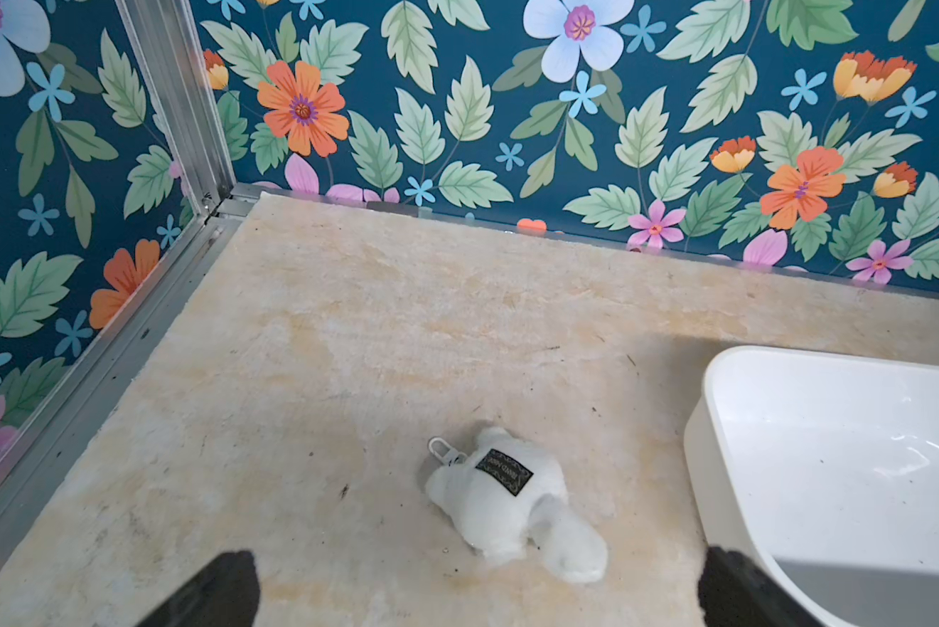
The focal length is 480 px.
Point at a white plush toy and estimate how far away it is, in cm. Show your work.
Position in the image: (512, 502)
Opposite edges: (471, 547), (562, 469)
Apparent size = √((562 - 471)² + (547 - 469)²) = 120 px
True size ≈ 6.4 cm
Distance from the camera = focal length · true size / apparent size = 480 · 6.4 / 120 = 25.6 cm
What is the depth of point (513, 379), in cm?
36.2
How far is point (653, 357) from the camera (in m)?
0.392
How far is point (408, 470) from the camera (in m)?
0.306
